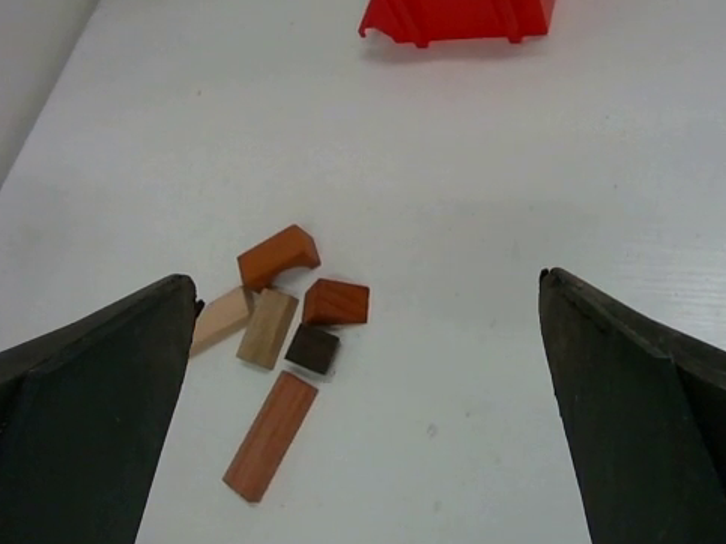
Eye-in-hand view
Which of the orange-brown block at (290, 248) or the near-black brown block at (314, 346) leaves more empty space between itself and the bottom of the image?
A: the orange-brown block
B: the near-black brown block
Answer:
A
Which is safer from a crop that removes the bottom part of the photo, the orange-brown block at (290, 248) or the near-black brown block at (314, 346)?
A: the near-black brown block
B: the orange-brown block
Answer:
B
